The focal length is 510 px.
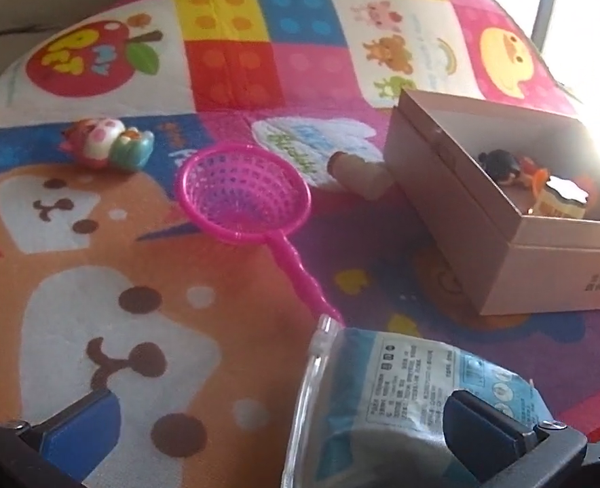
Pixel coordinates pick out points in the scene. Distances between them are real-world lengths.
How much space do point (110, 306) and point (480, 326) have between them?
0.204m

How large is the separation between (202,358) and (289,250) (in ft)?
0.254

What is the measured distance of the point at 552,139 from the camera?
444 mm

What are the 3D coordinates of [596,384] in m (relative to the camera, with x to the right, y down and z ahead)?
(0.171, 0.078, 0.248)

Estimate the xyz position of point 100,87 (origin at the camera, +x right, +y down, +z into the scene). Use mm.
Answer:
(-188, -151, 442)

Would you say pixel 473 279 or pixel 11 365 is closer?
pixel 11 365

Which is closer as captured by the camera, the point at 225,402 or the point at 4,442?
the point at 4,442

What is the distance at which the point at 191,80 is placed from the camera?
0.482 meters

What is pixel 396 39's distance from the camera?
24.02 inches

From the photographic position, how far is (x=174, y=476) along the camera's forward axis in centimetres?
17.8

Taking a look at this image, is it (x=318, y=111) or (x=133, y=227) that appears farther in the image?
(x=318, y=111)

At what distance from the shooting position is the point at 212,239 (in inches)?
12.18

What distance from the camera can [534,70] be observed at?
0.715 metres

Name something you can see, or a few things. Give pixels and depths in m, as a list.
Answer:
- blue-and-white plastic packet (387,400): 0.171 m
- patchwork play mat (156,339): 0.236 m

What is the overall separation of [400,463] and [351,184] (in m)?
0.243

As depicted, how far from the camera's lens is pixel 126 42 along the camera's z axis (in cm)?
47.2

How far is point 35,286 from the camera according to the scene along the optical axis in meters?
0.248

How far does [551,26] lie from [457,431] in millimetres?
3093
